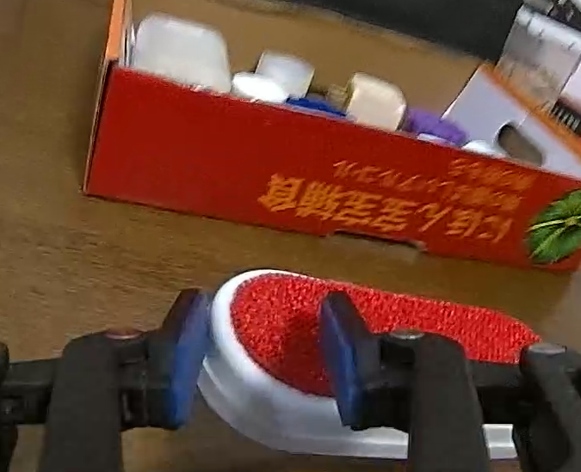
Input: Compute the depth of pixel (471,397) in camera coordinates. In millimeters, please. Tell me briefly.
Output: It's 87 mm away.
Input: How far is pixel (507,13) from me, looking through this camera? In millimeters, please. Tell me briefly.
Output: Around 590 mm.
Input: Give me the difference in range between pixel (262,113) and pixel (540,427), the first being farther. In millimeters, please. Tell me briefly.
Output: 204 mm more distance.
Input: Based on this photo, what's the distance between pixel (540,427) and pixel (471,397)? In millimeters, please. Tell me briefly.
Output: 12 mm
Input: Is pixel (186,464) less than 380 mm from the camera? True or false?
Output: true
Input: In the actual world, pixel (541,26) is how far from pixel (394,40)? In millimeters, please. Tell me briefly.
Output: Roughly 193 mm.
Input: Pixel (394,40) — depth? In millimeters, please. Tell me briefly.
Output: Maybe 522 mm.
Input: Find the real distance, not the image one, between pixel (262,113) and pixel (186,464). In millimeters, please. Tell me briefly.
Output: That's roughly 161 mm.
